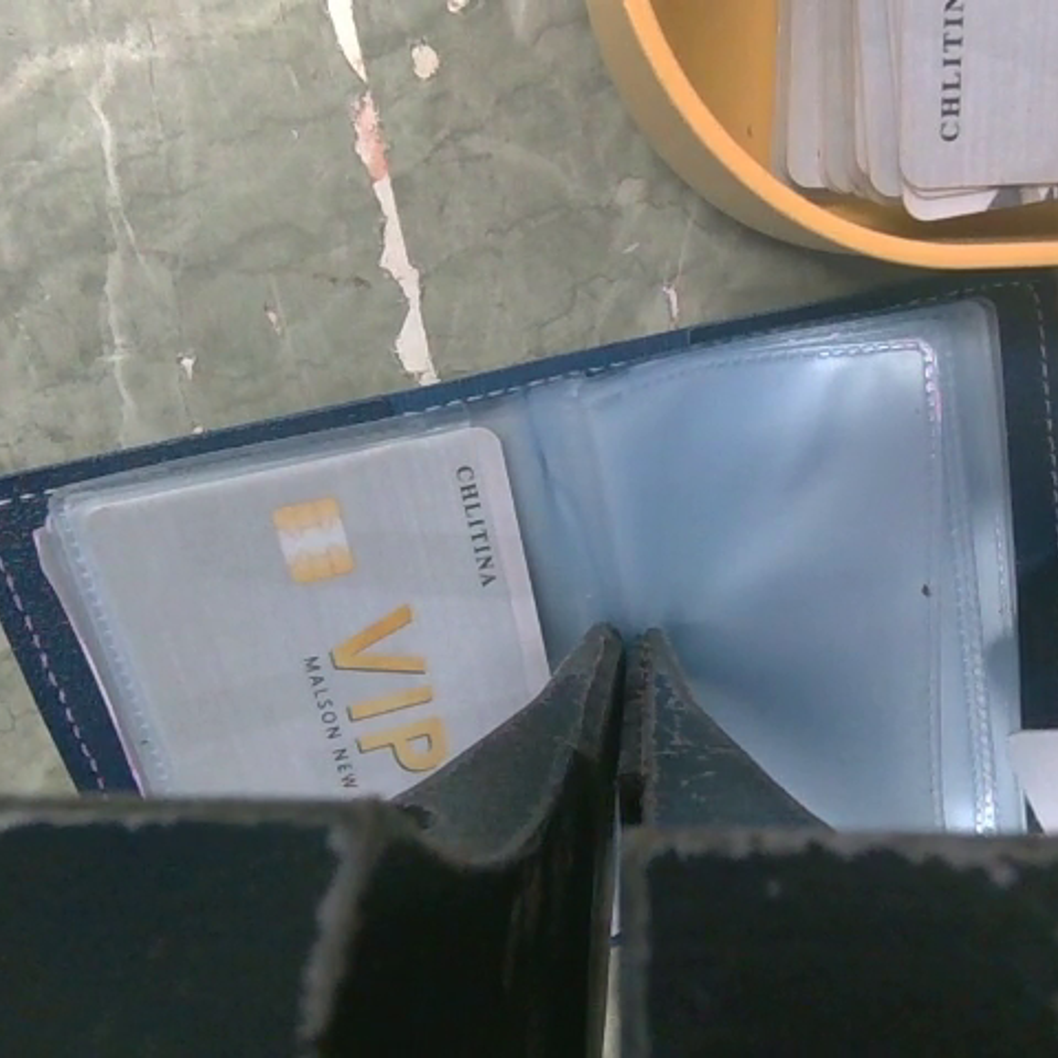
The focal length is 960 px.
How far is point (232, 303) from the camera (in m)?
0.130
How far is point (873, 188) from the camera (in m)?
0.111
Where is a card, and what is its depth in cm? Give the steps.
Pixel: (296, 594)
Opposite edges: (95, 662), (533, 594)
Apparent size = sqrt((533 - 95)^2 + (662 - 594)^2) = 443 px
Physical size ≈ 6.3 cm
Depth = focal length * physical size / apparent size = 960 * 6.3 / 443 = 13.7 cm
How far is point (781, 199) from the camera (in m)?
0.094
